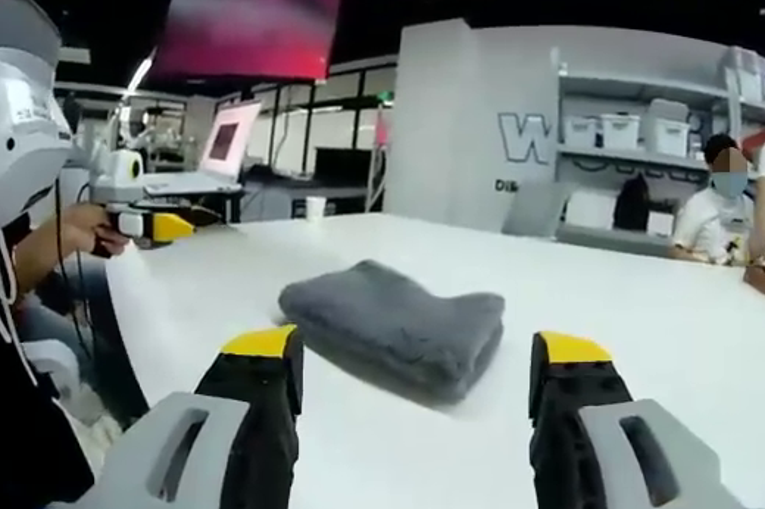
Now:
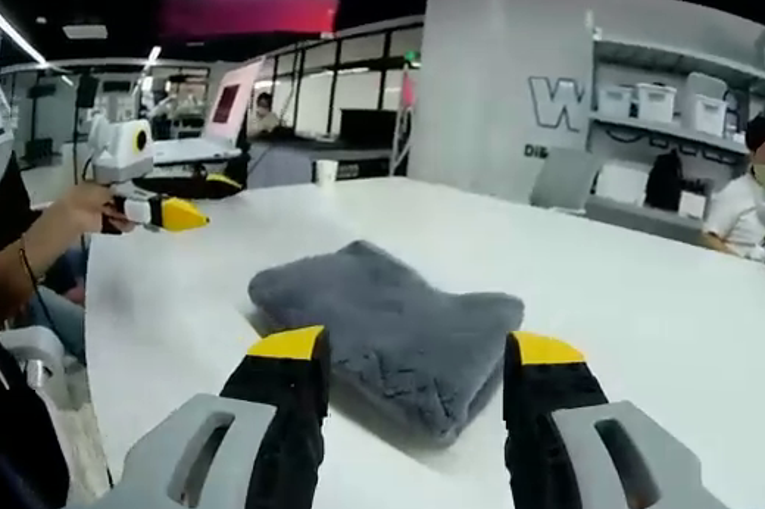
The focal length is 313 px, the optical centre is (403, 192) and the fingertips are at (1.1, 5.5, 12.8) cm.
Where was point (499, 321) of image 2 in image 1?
[488, 311]
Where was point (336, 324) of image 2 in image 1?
[359, 318]
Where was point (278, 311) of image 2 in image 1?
[310, 313]
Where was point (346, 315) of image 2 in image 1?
[367, 312]
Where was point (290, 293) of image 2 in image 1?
[320, 298]
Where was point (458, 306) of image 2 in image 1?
[454, 303]
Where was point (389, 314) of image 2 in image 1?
[402, 309]
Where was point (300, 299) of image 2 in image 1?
[330, 301]
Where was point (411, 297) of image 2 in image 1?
[416, 298]
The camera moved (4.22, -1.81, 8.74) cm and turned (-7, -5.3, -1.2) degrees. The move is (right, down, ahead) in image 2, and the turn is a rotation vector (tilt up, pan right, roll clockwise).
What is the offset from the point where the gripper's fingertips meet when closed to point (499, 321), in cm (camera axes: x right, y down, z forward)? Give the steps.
Same point in image 1: (488, 311)
Lens distortion: large, but it mostly cancels out here
Without the rotation = (488, 311) rotated by (7, 5.3, 1.2) degrees = (514, 274)
Shift in y = 274 − 321 = -47 px
Pixels from centre = 274 − 192 = 82 px
Depth = (focal length × move down − pixels from centre × move ahead) / shift = (313 × (-1.81) − 82 × 8.74) / (-47) = (-566.53 − 716.68) / (-47) = -1283.21 / (-47) = 27.3 cm
Right of the camera ≈ 9.2 cm
Down from the camera ≈ 12.3 cm
Offset = (right, down, depth) − fingertips = (9.2, 12.3, 27.3) − (1.1, 5.5, 12.8) = (8.1, 6.8, 14.5) cm
Is that point where the fingertips would close? no
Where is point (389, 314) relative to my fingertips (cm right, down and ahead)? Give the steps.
Same point in image 1: (402, 309)
Lens distortion: small
Without the rotation = (402, 309) rotated by (7, 5.3, 1.2) degrees = (429, 268)
Shift in y = 268 − 314 = -46 px
Pixels from centre = 268 − 192 = 76 px
Depth = (focal length × move down − pixels from centre × move ahead) / shift = (313 × (-1.81) − 76 × 8.74) / (-46) = (-566.53 − 664.24) / (-46) = -1230.77 / (-46) = 26.8 cm
Right of the camera ≈ -1.3 cm
Down from the camera ≈ 10.9 cm
Offset = (right, down, depth) − fingertips = (-1.3, 10.9, 26.8) − (1.1, 5.5, 12.8) = (-2.4, 5.4, 14.0) cm
Is that point where the fingertips would close? no
